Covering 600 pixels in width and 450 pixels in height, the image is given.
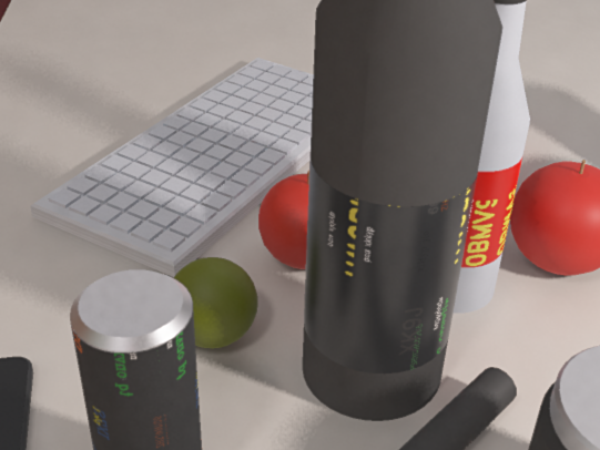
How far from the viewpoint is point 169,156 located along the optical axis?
0.711m

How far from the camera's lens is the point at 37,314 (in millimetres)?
581

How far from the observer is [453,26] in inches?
14.76

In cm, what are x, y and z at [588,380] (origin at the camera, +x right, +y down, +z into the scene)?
(13.5, 7.3, 40.0)

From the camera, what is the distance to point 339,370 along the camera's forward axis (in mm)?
497

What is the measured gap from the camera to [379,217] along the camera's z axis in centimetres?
42.6

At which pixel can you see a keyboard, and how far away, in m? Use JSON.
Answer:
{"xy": [191, 170], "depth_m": 0.693}

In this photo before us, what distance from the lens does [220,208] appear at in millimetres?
654

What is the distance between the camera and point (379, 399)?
502 millimetres

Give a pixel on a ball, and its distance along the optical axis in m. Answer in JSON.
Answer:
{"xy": [219, 300], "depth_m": 0.524}

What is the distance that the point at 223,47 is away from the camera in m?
0.912

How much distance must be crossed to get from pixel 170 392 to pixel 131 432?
2.8 centimetres

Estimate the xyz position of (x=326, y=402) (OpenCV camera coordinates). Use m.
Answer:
(0.016, 0.106, 0.520)

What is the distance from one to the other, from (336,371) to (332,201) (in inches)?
4.51
